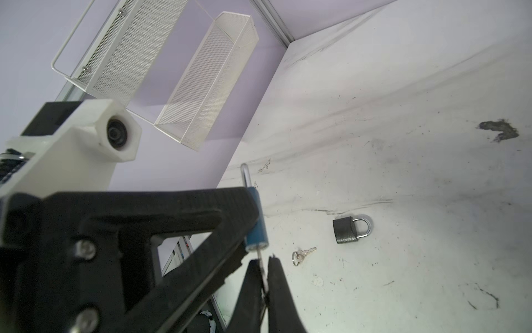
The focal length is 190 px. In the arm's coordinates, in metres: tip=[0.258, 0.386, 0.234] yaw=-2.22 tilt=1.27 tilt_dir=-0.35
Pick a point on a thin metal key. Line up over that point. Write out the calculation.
Thin metal key: pixel (260, 257)
Spot straight below the gripper: (260, 267)
Offset right in the picture ≈ 0.005 m
Offset up in the picture ≈ 0.003 m
Picture right, in the arm's axes = (cos(yaw), sin(yaw)) = (cos(-2.22), sin(-2.22)) = (-0.605, -0.797)
Picture up, in the arm's axes = (-sin(yaw), cos(yaw)) = (0.797, -0.605)
Move = offset right · picture right + offset up · picture up = 0.005 · (-0.605, -0.797) + 0.003 · (0.797, -0.605) = (-0.001, -0.006) m
New position = tip + move = (0.258, 0.386) + (-0.001, -0.006) = (0.257, 0.380) m
Length of the move = √((-0.001)² + (-0.006)²) = 0.006 m
Already lined up (within 0.02 m)? 0.006 < 0.02, so yes
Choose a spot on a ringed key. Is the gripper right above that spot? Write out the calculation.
Ringed key: pixel (302, 255)
Spot straight below the gripper: (260, 267)
Offset right in the picture ≈ -0.107 m (measured in the arm's xy plane; from this camera angle, the point appears right of the landing spot)
Offset up in the picture ≈ 0.061 m
Picture right, in the arm's axes = (cos(yaw), sin(yaw)) = (cos(-2.22), sin(-2.22)) = (-0.605, -0.797)
Picture up, in the arm's axes = (-sin(yaw), cos(yaw)) = (0.797, -0.605)
Move = offset right · picture right + offset up · picture up = -0.107 · (-0.605, -0.797) + 0.061 · (0.797, -0.605) = (0.113, 0.048) m
New position = tip + move = (0.258, 0.386) + (0.113, 0.048) = (0.371, 0.434) m
Length of the move = √(0.113² + 0.048²) = 0.123 m
Lined up (within 0.02 m)? 0.123 ≥ 0.02, so no
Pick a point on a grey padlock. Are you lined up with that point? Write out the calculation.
Grey padlock: pixel (346, 230)
Spot straight below the gripper: (260, 267)
Offset right in the picture ≈ -0.021 m (measured in the arm's xy plane; from this camera angle, the point appears right of the landing spot)
Offset up in the picture ≈ 0.074 m
Picture right, in the arm's axes = (cos(yaw), sin(yaw)) = (cos(-2.22), sin(-2.22)) = (-0.605, -0.797)
Picture up, in the arm's axes = (-sin(yaw), cos(yaw)) = (0.797, -0.605)
Move = offset right · picture right + offset up · picture up = -0.021 · (-0.605, -0.797) + 0.074 · (0.797, -0.605) = (0.072, -0.028) m
New position = tip + move = (0.258, 0.386) + (0.072, -0.028) = (0.330, 0.358) m
Length of the move = √(0.072² + (-0.028)²) = 0.077 m
Lined up (within 0.02 m)? 0.077 ≥ 0.02, so no
